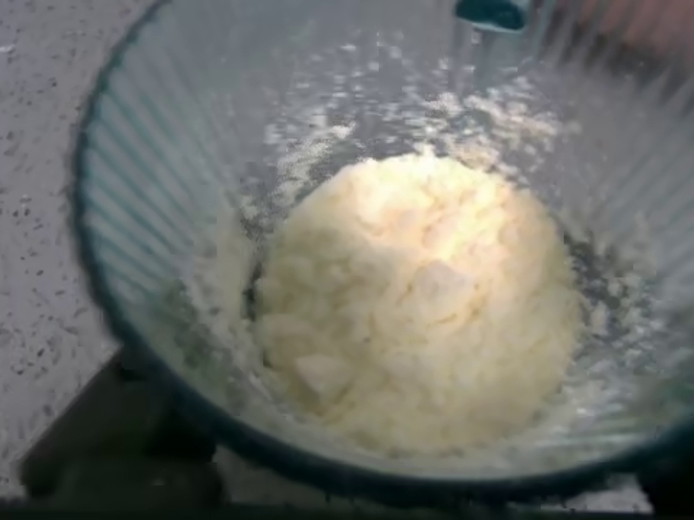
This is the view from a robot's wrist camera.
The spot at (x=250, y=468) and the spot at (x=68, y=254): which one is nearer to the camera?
the spot at (x=250, y=468)

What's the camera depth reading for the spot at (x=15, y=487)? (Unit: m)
0.14 m

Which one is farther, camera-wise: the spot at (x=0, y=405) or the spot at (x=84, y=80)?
the spot at (x=84, y=80)

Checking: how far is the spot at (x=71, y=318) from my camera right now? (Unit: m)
0.16 m

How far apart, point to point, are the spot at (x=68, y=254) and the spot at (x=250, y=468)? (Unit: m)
0.10 m

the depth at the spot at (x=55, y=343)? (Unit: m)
0.16 m

